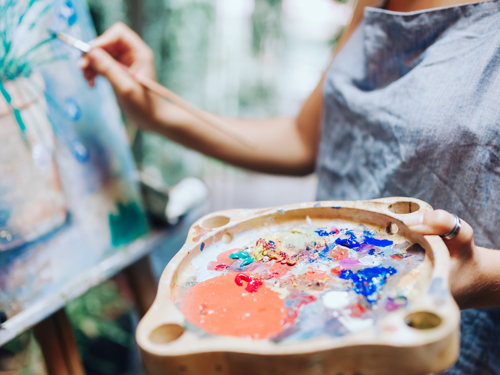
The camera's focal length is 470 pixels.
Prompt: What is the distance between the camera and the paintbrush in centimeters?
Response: 52.8 centimeters

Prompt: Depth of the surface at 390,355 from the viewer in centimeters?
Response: 27.1 centimeters

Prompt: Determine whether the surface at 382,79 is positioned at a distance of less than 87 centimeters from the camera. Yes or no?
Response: yes

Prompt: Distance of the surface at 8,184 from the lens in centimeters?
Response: 43.7 centimeters

